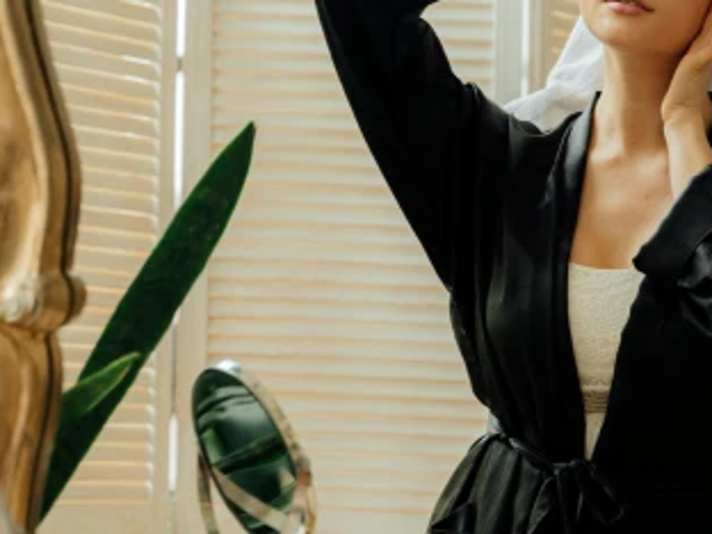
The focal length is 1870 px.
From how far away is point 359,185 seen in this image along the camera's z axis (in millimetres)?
1364

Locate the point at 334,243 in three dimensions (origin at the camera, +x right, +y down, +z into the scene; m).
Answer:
(-0.02, -0.02, 1.37)

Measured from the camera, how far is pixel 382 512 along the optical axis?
134cm

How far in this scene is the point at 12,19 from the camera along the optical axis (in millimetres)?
1462

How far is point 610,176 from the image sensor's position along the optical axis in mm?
1262

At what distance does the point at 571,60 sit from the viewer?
4.17 feet

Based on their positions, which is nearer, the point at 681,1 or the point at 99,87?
the point at 681,1

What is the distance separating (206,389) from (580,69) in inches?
15.0

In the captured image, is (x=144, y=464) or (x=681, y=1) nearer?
(x=681, y=1)

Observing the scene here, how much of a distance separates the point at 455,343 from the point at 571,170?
15 centimetres

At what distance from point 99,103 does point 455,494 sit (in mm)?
417

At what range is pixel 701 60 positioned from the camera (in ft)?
4.02

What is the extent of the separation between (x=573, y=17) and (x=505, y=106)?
82mm

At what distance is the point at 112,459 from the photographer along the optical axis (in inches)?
57.9

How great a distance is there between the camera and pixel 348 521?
1355 mm

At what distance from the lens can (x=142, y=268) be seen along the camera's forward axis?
1.43 m

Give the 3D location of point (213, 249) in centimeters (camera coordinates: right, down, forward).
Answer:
(-10, -1, 140)

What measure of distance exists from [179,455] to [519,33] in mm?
420

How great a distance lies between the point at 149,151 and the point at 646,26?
41 centimetres

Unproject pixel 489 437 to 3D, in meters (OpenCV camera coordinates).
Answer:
(0.09, 0.12, 1.30)
